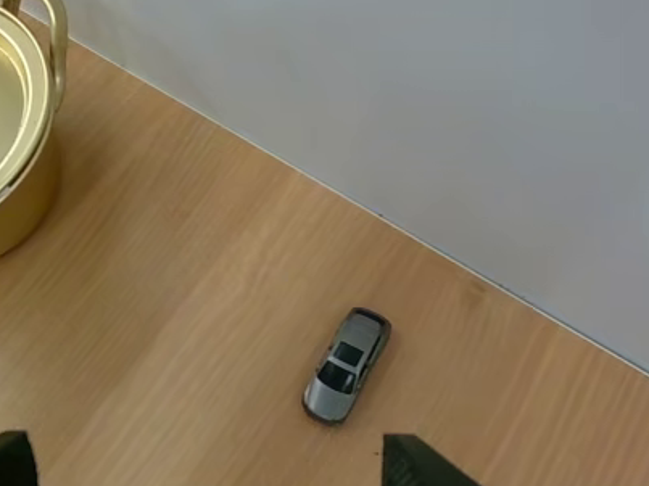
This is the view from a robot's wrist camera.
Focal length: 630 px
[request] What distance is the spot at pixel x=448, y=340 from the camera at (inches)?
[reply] 14.1 inches
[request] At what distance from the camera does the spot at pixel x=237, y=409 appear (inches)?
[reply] 13.2 inches
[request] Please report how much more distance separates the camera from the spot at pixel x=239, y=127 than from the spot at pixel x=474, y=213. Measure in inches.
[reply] 3.1 inches
